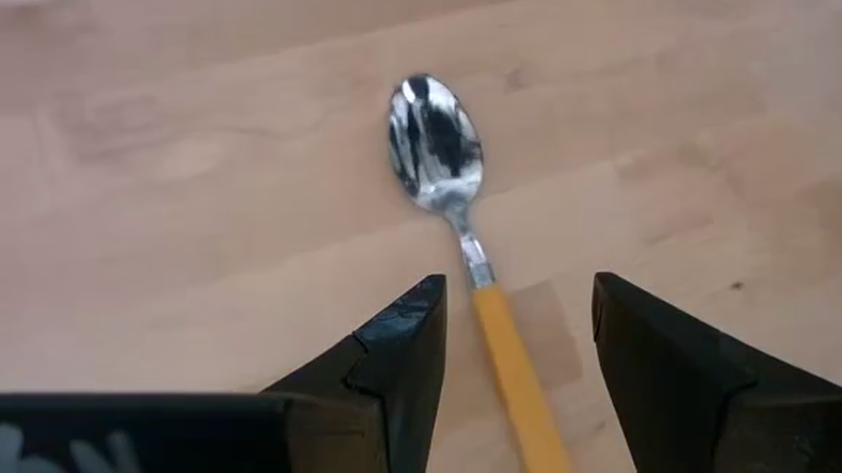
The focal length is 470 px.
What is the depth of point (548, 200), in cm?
23.0
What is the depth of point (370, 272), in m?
0.210
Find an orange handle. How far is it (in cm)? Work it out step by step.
Position in the image: (526, 424)
Endpoints: (500, 387), (536, 375)
Size in pixels = √((536 - 500)² + (387 - 375)²) = 38 px
True size ≈ 1.7 cm
Depth = focal length × true size / size in pixels = 470 × 1.7 / 38 = 21.0 cm
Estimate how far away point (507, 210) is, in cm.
22.6
